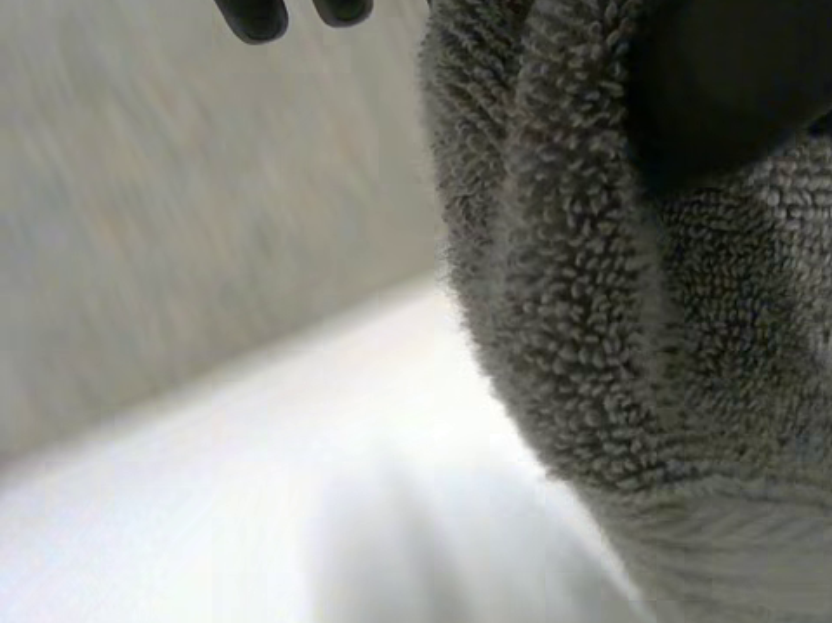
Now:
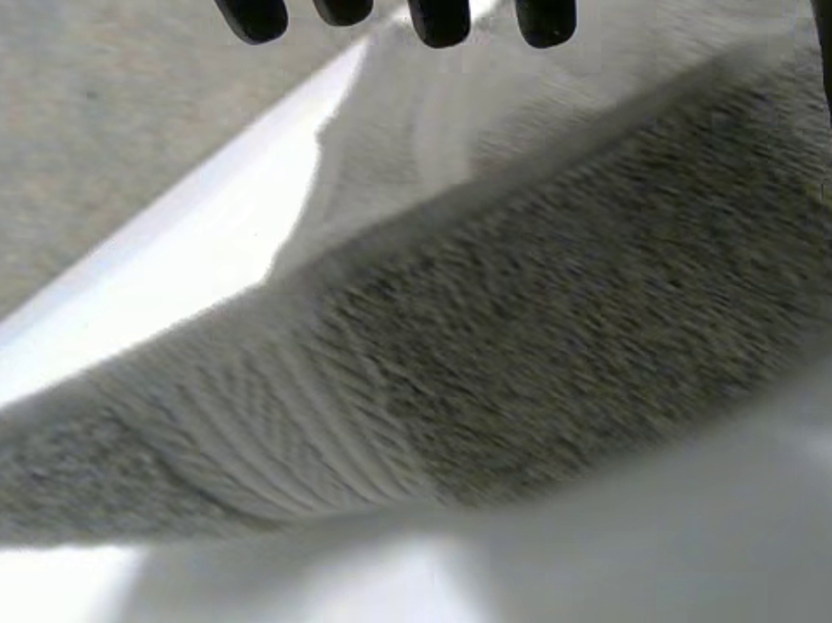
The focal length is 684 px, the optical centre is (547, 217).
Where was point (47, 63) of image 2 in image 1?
[233, 200]
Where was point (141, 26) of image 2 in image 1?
[326, 184]
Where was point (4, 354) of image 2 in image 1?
[91, 516]
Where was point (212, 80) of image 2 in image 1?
[371, 246]
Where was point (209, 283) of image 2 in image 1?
[326, 562]
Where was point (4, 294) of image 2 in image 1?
[110, 405]
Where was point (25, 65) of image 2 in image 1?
[213, 197]
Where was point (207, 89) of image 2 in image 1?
[364, 253]
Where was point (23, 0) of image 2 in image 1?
[235, 141]
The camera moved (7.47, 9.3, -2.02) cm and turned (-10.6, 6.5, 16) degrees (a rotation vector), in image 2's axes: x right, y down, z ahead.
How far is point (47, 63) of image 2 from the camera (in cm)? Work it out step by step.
Same point in image 1: (233, 200)
Lens distortion: small
Without the rotation = (233, 200) rotated by (10.6, -6.5, -16) degrees = (120, 174)
Disparity in y = 174 - 63 = 111 px
Pixels from centre = 174 - 217 = -43 px
Depth = (focal length * move down - pixels from centre * move ahead) / disparity = (684 * 9.3 - (-43) * (-2.02)) / 111 = (6361.2 - 86.86) / 111 = 6274.34 / 111 = 56.5 cm
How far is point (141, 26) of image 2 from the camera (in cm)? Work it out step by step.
Same point in image 1: (326, 184)
Lens distortion: small
Without the rotation = (326, 184) rotated by (10.6, -6.5, -16) degrees = (214, 130)
Disparity in y = 130 - 26 = 104 px
Pixels from centre = 130 - 217 = -87 px
Depth = (focal length * move down - pixels from centre * move ahead) / disparity = (684 * 9.3 - (-87) * (-2.02)) / 104 = (6361.2 - 175.74) / 104 = 6185.46 / 104 = 59.5 cm
